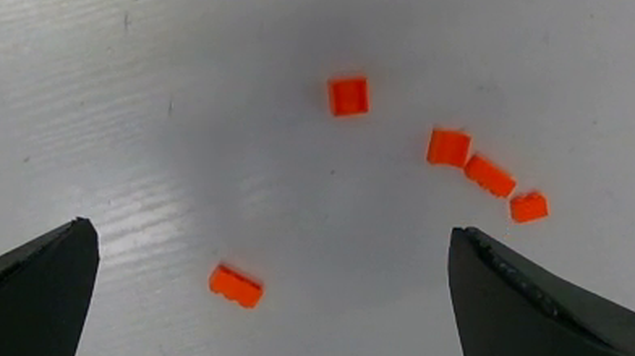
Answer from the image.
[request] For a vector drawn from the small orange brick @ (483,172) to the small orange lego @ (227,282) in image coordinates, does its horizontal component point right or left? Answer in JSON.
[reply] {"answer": "left"}
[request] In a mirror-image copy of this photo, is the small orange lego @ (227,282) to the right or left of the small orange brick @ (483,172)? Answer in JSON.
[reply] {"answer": "right"}
